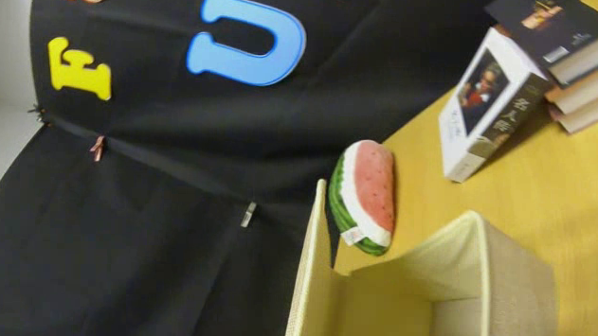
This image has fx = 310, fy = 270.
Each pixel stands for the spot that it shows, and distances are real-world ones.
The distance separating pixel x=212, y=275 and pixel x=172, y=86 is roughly 65.2 cm.
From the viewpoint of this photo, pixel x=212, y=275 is 82.3 cm away.
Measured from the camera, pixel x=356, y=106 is 79.7 cm away.
